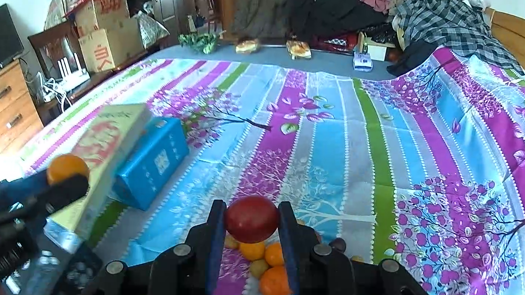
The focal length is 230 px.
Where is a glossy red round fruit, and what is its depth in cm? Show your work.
Pixel: (251, 218)
Endpoints: (251, 195), (251, 243)
Apparent size = 243 - 195 = 48 px
Real size ≈ 2.4 cm
Distance = focal length * real size / apparent size = 230 * 2.4 / 48 = 11.5 cm
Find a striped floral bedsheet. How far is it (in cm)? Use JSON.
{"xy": [425, 168], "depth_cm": 39.8}
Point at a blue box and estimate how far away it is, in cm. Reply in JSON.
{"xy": [161, 148], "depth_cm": 38.5}
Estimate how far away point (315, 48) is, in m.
1.327
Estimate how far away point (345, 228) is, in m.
0.323
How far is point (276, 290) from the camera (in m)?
0.234
